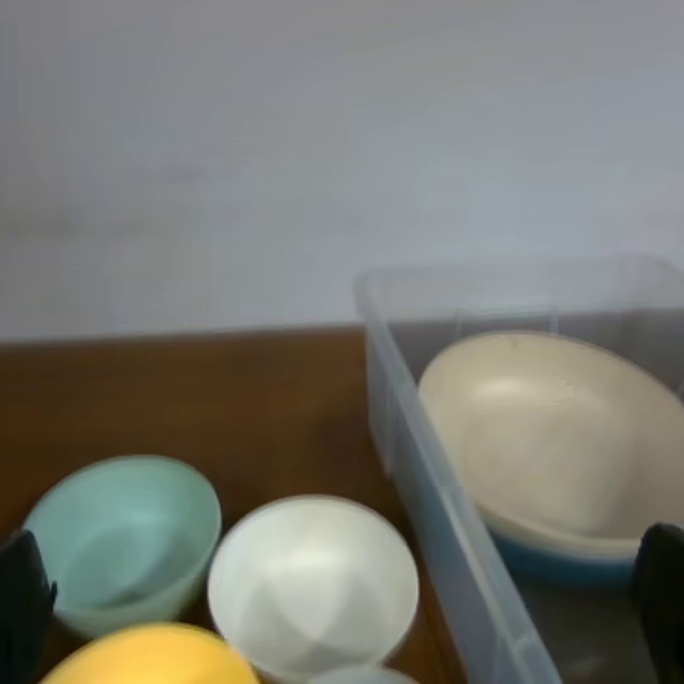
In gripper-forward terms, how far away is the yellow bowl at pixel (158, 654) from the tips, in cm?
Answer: Depth-wise, along the approach, the yellow bowl at pixel (158, 654) lies in front of the fingers by 14.8 cm.
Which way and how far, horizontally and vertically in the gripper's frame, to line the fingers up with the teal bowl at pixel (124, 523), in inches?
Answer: The alignment correction needed for the teal bowl at pixel (124, 523) in the gripper's own frame is 6.2 in to the left and 9.2 in down.
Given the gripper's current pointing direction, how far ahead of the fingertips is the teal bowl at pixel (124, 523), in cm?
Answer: Depth-wise, along the approach, the teal bowl at pixel (124, 523) lies in front of the fingers by 26.4 cm.
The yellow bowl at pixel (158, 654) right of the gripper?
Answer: no
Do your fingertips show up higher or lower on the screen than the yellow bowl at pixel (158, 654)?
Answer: In the photo, the fingertips appear higher than the yellow bowl at pixel (158, 654).
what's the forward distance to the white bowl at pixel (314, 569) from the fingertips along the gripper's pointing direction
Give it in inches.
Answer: Projected onto the approach axis, the distance from the fingertips to the white bowl at pixel (314, 569) comes to 9.1 in.
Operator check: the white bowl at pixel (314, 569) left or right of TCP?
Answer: In this image, the white bowl at pixel (314, 569) sits on the gripper's left.
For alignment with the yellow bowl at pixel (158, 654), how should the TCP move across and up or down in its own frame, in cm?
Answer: Aligning the claw with the yellow bowl at pixel (158, 654) in the gripper's frame takes 10.0 cm to the left and 21.9 cm down.
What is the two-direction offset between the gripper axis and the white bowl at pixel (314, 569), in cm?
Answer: Aligning the claw with the white bowl at pixel (314, 569) in the tool frame takes 2.2 cm to the left and 24.3 cm down.
